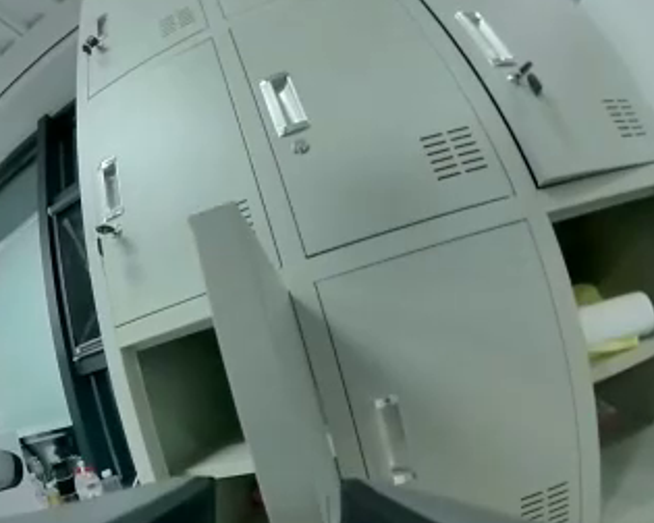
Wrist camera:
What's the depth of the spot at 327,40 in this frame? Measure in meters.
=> 0.438 m
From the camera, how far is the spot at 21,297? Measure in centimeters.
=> 127.4 cm
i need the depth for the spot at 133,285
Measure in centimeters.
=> 39.0 cm
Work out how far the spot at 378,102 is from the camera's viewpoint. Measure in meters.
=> 0.407 m
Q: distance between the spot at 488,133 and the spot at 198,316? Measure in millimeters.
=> 436 mm
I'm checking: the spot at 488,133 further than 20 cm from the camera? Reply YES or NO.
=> YES
